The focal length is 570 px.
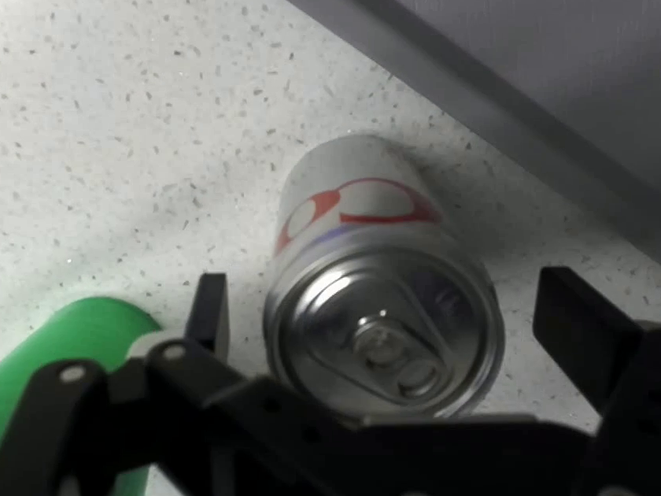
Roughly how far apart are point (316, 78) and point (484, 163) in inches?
2.83

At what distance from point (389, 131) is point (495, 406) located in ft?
0.452

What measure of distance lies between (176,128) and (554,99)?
5.48 inches

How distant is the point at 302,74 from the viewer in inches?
8.21

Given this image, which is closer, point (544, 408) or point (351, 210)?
point (351, 210)

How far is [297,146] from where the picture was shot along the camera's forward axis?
219 mm

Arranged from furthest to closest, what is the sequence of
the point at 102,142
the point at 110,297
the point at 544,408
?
the point at 544,408 > the point at 110,297 > the point at 102,142

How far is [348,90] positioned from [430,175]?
0.046 metres

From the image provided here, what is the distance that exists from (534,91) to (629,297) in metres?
0.100

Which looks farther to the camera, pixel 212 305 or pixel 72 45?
pixel 72 45

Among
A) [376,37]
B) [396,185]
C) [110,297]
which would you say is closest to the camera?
[396,185]

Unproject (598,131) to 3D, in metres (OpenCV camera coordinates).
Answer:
(0.097, -0.043, 0.219)

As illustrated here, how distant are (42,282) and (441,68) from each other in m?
0.182

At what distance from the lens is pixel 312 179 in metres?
0.184

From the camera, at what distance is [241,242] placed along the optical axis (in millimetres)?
234

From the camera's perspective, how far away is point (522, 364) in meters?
0.263

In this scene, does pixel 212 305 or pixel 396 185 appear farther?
pixel 396 185

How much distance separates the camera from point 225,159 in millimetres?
220

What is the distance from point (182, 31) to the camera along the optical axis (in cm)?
20.0

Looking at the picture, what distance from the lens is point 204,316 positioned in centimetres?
13.2

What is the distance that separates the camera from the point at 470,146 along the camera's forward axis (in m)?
0.222

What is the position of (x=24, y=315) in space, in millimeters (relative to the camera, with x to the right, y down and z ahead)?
(-135, 30, 243)

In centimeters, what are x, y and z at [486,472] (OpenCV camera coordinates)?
(2.2, 3.2, 8.6)
